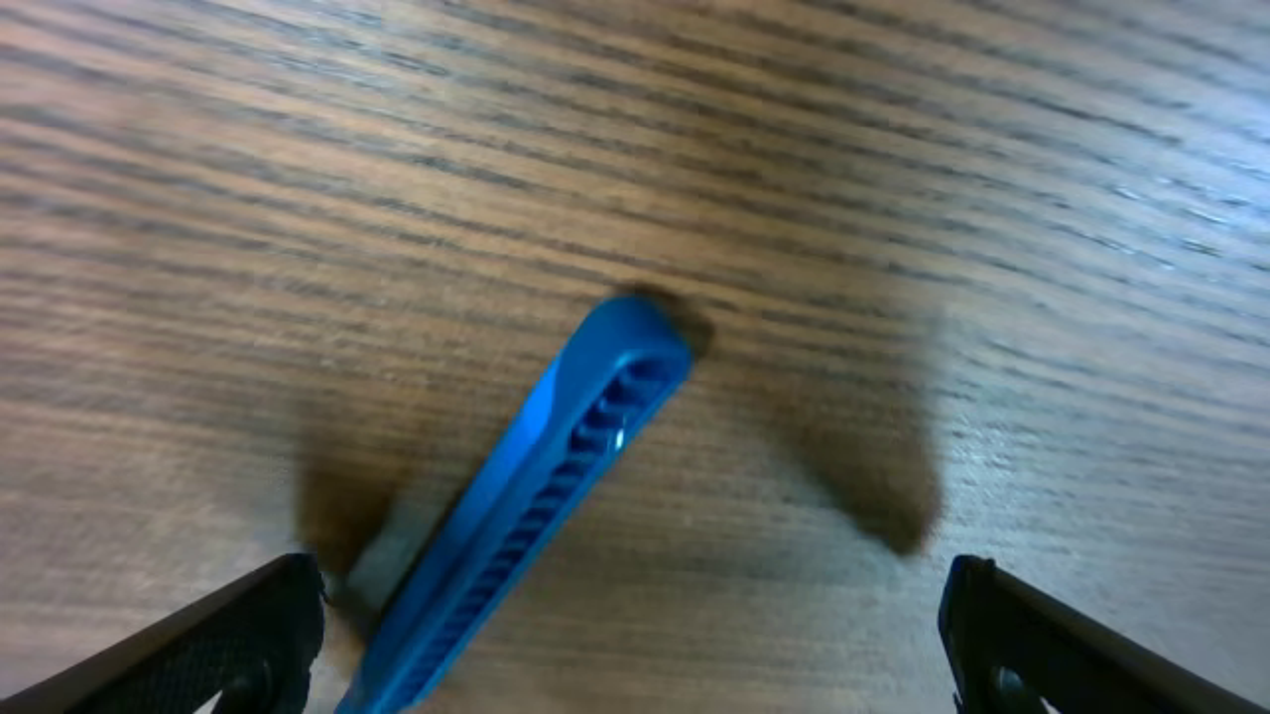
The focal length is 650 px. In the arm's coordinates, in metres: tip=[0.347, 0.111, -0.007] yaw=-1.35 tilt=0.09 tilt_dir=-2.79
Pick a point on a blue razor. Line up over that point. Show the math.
Blue razor: pixel (616, 375)
Spot straight below the gripper: (628, 562)
Offset right in the image: about -0.002 m
Offset up in the image: about 0.041 m
Image right, in the arm's axes = (cos(yaw), sin(yaw)) = (cos(-1.35), sin(-1.35)) = (0.219, -0.976)
Image up, in the arm's axes = (-sin(yaw), cos(yaw)) = (0.976, 0.219)
Move = offset right * image right + offset up * image up = -0.002 * (0.219, -0.976) + 0.041 * (0.976, 0.219) = (0.040, 0.011) m
Goal = tip + move = (0.347, 0.111) + (0.040, 0.011) = (0.387, 0.122) m
Length of the move = sqrt(0.040^2 + 0.011^2) = 0.041 m
Already lined up (within 0.02 m)? 0.041 >= 0.02, so no
